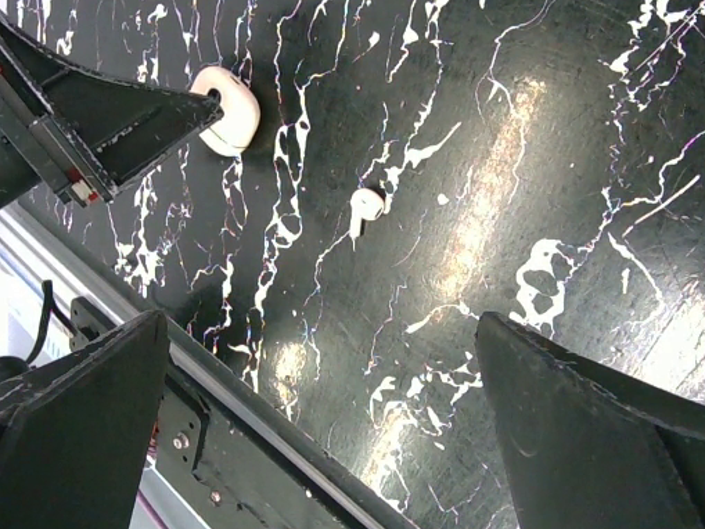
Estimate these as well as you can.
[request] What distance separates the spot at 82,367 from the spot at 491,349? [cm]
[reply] 9.3 centimeters.
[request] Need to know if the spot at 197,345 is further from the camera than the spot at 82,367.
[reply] Yes.
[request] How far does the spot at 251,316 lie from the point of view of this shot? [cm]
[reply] 38.5 centimeters.
